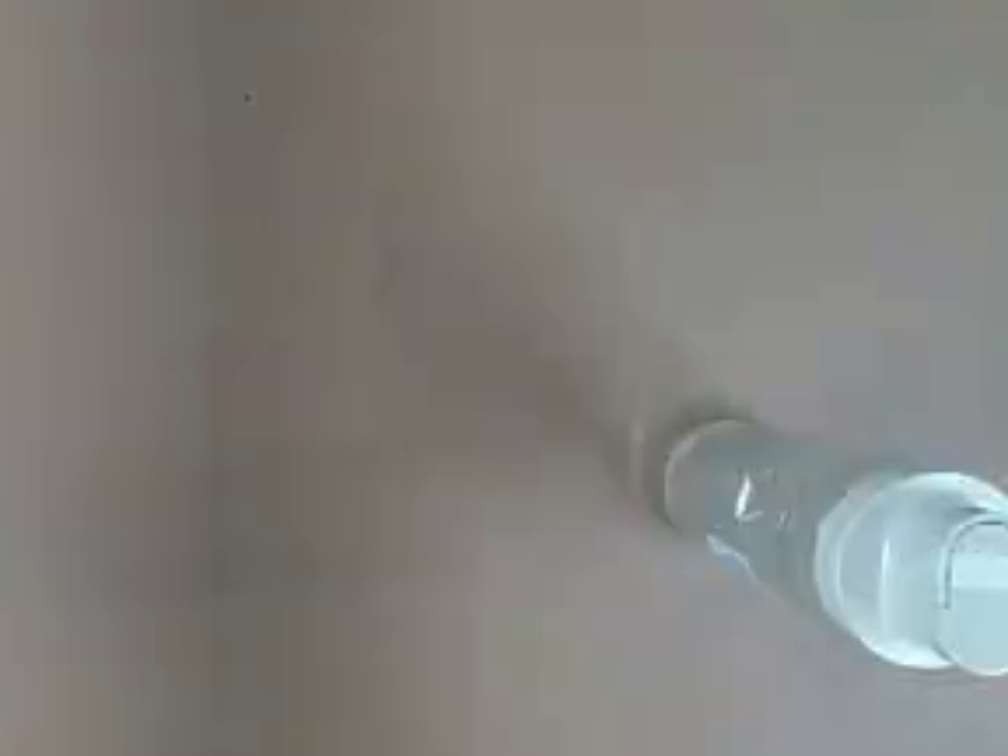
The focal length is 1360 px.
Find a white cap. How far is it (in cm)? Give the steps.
Location: (925, 561)
Edge pixels: (929, 474), (929, 666)
Apparent size = 666 − 474 = 192 px
Real size ≈ 5.8 cm
Depth = focal length × real size / apparent size = 1360 × 5.8 / 192 = 41.1 cm
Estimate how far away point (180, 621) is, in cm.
63.4
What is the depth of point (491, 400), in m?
0.614
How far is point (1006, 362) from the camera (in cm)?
60.7
